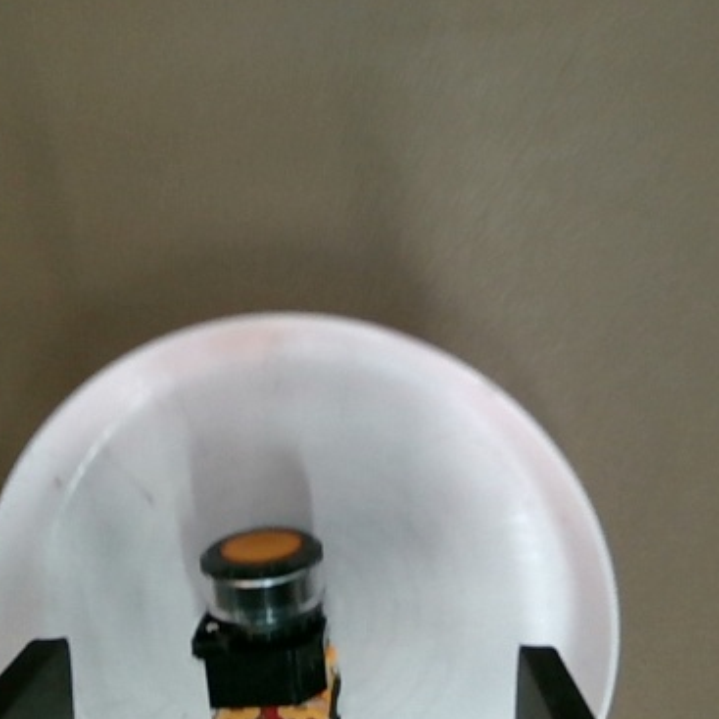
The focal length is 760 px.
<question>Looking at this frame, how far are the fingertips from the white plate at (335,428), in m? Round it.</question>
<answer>roughly 0.08 m</answer>
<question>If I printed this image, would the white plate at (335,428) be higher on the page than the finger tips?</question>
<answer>yes</answer>
